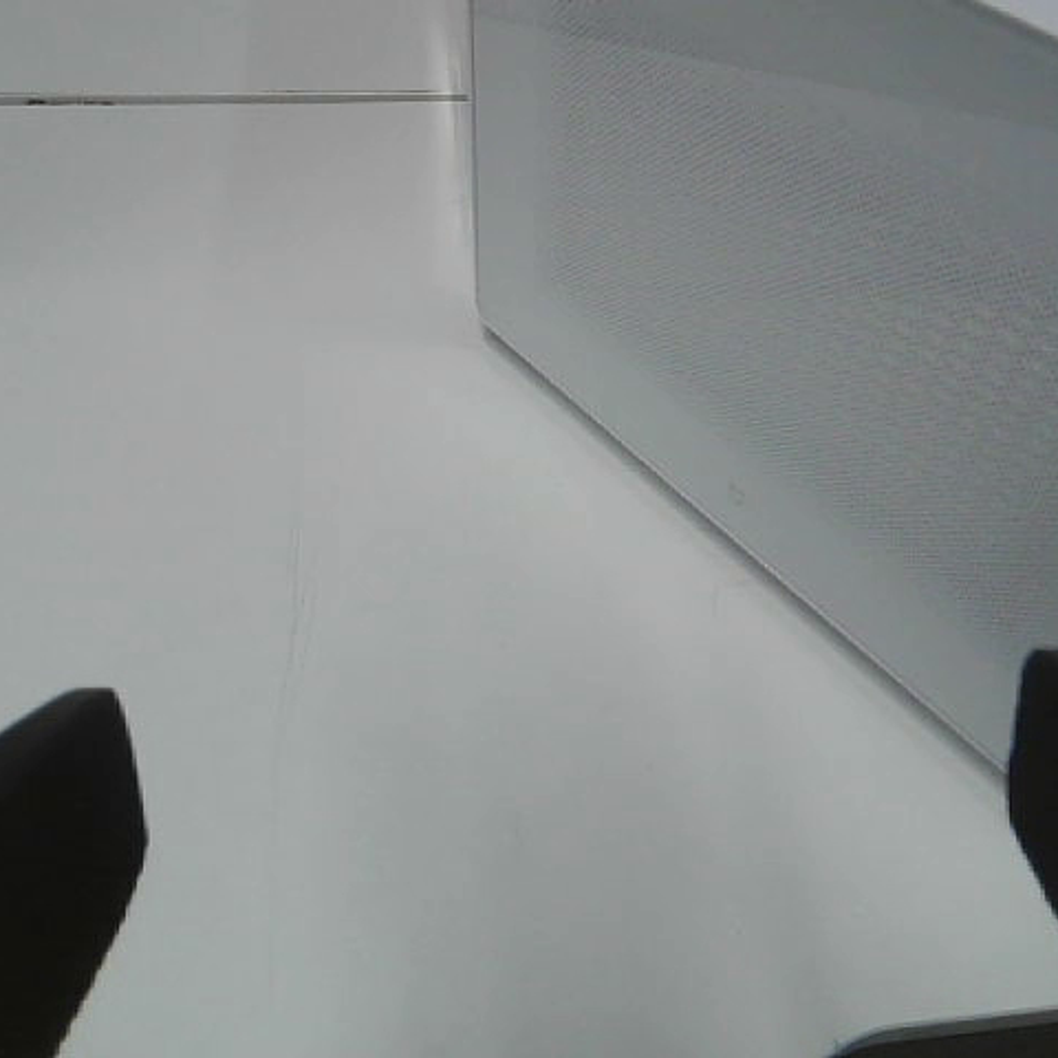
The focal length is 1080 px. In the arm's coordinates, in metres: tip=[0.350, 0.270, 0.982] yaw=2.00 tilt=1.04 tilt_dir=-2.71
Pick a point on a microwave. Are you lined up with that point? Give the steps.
Microwave: pixel (873, 331)
Going straight down, the gripper lands: below the picture
Error right in the picture ≈ 0.094 m
Error up in the picture ≈ 0.199 m
Picture right, in the arm's axes = (cos(yaw), sin(yaw)) = (cos(2.00), sin(2.00)) = (-0.416, 0.909)
Picture up, in the arm's axes = (-sin(yaw), cos(yaw)) = (-0.909, -0.416)
Move = error right × picture right + error up × picture up = 0.094 × (-0.416, 0.909) + 0.199 × (-0.909, -0.416) = (-0.220, 0.003) m
New position = tip + move = (0.350, 0.270) + (-0.220, 0.003) = (0.130, 0.273) m
Length of the move = √((-0.220)² + 0.003²) = 0.220 m
Lined up (within 0.02 m)? 0.220 ≥ 0.02, so no
